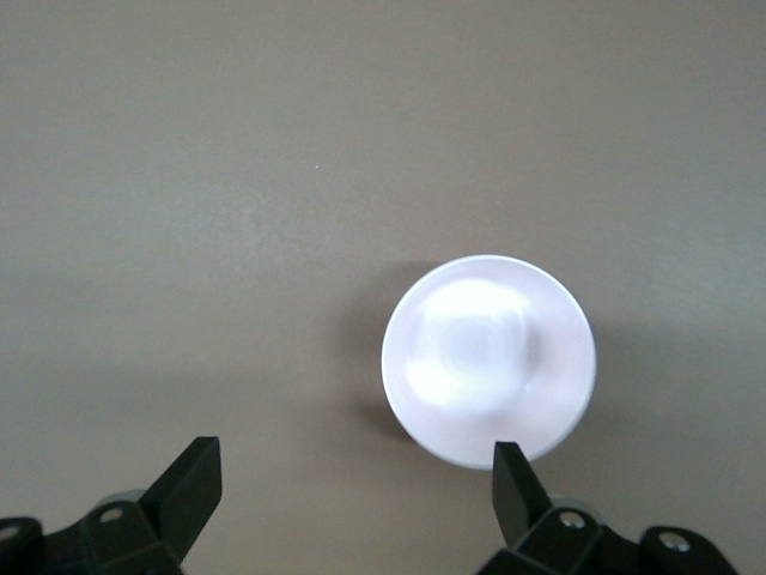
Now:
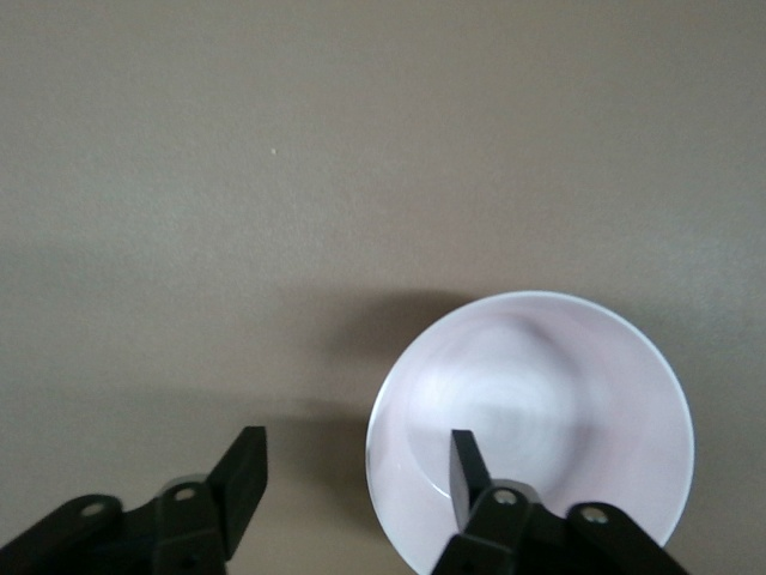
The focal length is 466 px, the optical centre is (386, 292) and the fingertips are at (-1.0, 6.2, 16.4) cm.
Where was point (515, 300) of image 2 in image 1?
[484, 261]
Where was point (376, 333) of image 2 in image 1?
[387, 292]
